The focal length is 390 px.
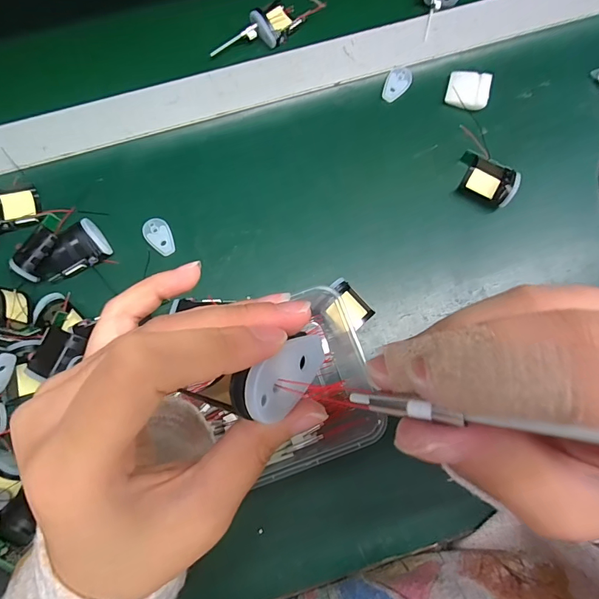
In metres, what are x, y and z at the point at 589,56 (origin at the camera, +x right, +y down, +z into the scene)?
(0.277, -0.232, 0.372)

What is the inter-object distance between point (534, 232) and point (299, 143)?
0.22m

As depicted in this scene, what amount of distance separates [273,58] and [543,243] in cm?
30.1

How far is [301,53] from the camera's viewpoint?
37.6cm

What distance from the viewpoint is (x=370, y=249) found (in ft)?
1.12

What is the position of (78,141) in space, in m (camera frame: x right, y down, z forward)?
(-0.202, -0.145, 0.355)

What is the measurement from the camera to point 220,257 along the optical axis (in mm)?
334

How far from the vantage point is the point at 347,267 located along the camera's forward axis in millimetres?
340

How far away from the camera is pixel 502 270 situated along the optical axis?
33.8cm

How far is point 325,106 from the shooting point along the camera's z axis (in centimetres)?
36.2

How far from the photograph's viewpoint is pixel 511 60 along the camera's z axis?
0.37 metres

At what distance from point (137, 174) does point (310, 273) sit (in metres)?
0.18

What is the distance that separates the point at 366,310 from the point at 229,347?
23.5cm

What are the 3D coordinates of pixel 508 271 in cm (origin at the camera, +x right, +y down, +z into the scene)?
(18.0, -2.5, 33.7)

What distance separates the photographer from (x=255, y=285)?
0.33 meters

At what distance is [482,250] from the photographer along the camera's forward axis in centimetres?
34.3

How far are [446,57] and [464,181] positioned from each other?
0.13m

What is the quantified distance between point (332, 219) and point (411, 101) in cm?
13.7
